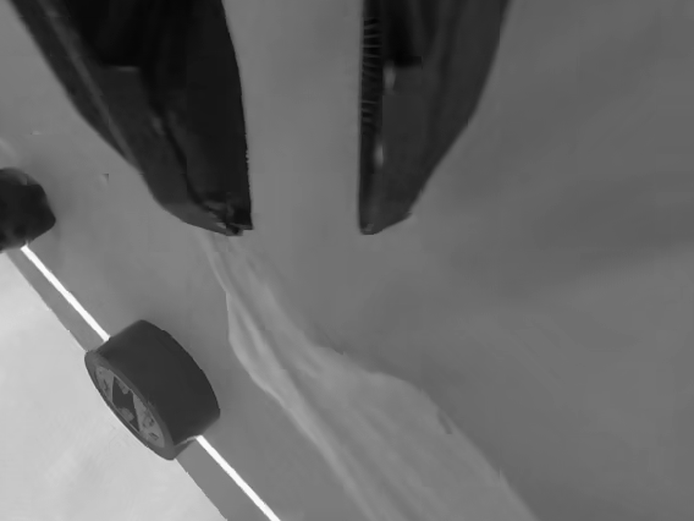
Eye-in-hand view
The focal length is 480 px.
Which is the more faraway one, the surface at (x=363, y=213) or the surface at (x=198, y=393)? surface at (x=198, y=393)
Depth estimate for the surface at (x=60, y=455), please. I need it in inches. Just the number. 24.7
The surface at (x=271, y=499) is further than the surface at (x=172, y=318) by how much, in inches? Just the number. 2.5
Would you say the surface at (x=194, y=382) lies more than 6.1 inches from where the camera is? yes
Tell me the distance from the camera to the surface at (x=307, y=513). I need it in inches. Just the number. 14.9
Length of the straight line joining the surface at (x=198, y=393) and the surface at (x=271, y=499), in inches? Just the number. 5.0
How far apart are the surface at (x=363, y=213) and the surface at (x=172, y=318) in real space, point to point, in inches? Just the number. 11.8
